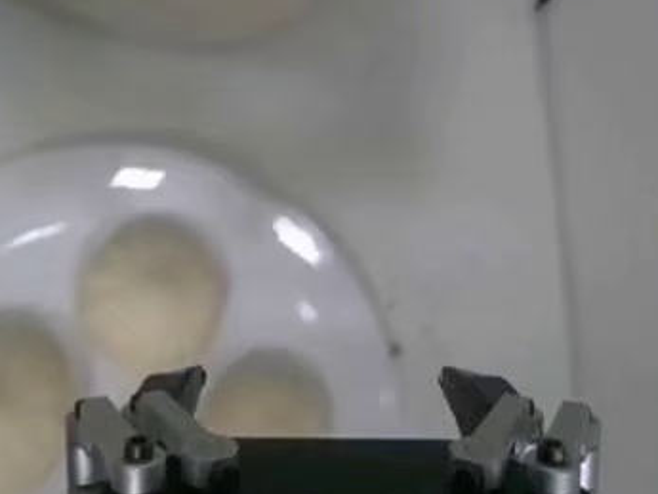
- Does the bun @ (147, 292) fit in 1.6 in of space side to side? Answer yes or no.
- no
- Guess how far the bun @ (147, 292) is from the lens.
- about 343 mm
